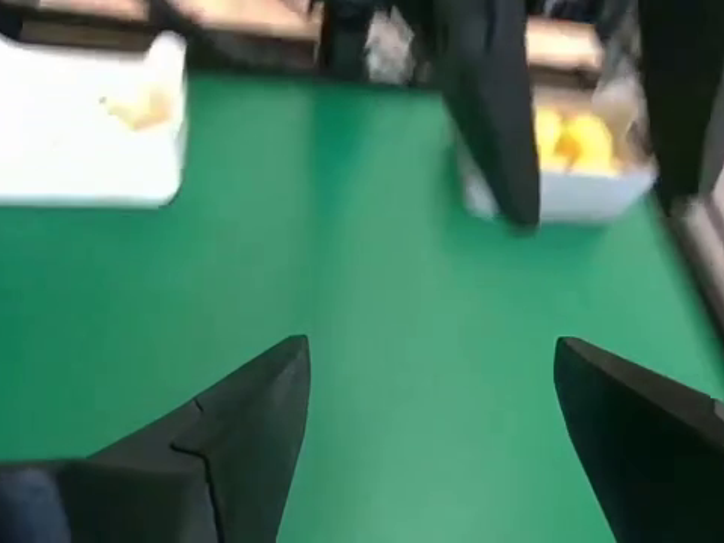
- I need to know: is pixel (489,30) nearer the camera than pixel (500,380) is? (Y/N)
- Y.
- Estimate depth: pixel (260,199). [cm]
- 47.1 cm.
- ok so pixel (159,349) and pixel (593,106), which one is further away from the camera in this shot
- Pixel (593,106).
- Pixel (527,125): more than 4.4 cm from the lens or not? (Y/N)
- Y.
- Is pixel (389,82) less than 30 cm out from the lens? (Y/N)
- N.
